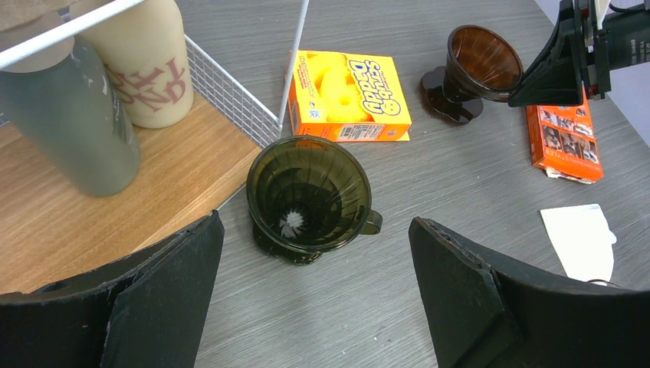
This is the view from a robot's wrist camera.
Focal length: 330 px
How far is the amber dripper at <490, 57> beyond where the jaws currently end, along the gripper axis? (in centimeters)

About 33.0cm.

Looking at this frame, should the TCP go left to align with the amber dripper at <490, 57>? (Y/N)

N.

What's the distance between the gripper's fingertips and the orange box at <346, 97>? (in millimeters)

About 263mm.

